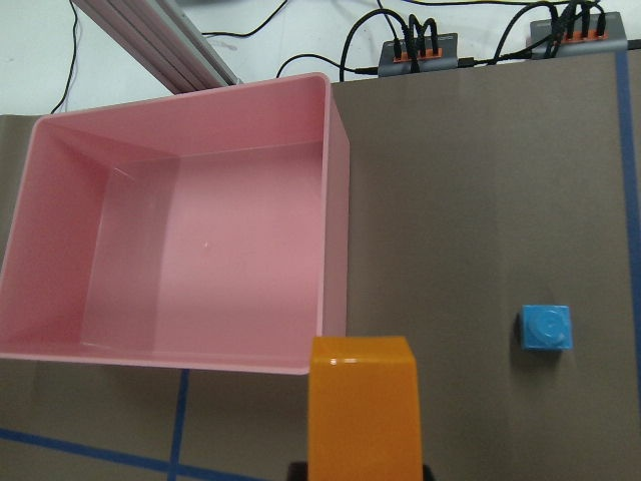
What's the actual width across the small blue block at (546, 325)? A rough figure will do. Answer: About 0.03 meters.
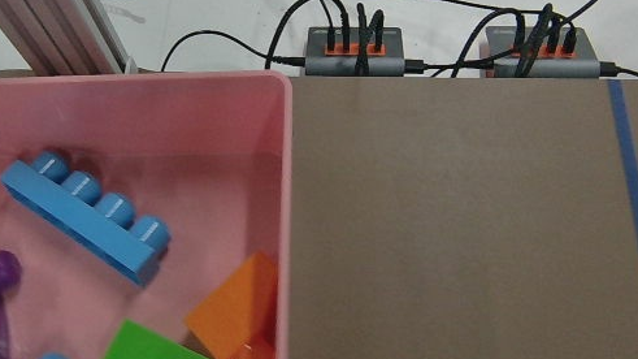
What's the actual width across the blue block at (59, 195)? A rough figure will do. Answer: About 0.04 meters.
